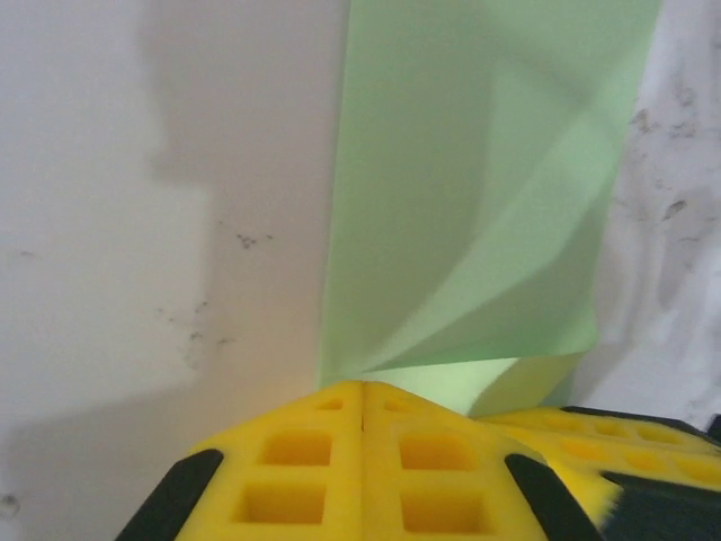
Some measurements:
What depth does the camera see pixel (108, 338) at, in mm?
Approximately 71 millimeters
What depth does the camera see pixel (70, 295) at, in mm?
Approximately 67 millimeters
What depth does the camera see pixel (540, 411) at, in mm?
Approximately 130 millimeters
